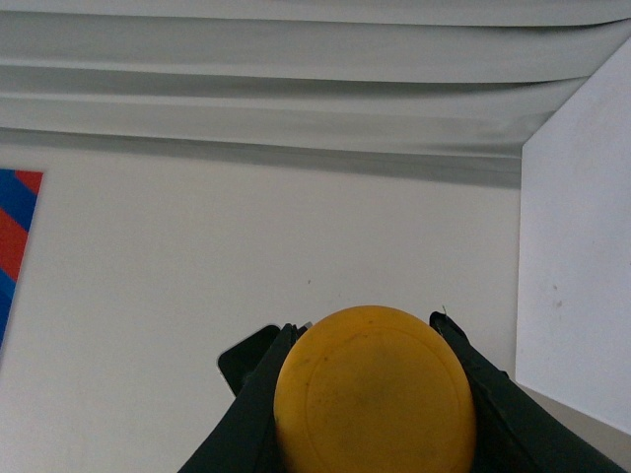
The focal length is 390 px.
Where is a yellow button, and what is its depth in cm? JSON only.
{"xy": [373, 398], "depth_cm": 6.8}
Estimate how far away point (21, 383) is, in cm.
88.4
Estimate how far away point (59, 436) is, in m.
0.849
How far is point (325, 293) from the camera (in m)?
0.826
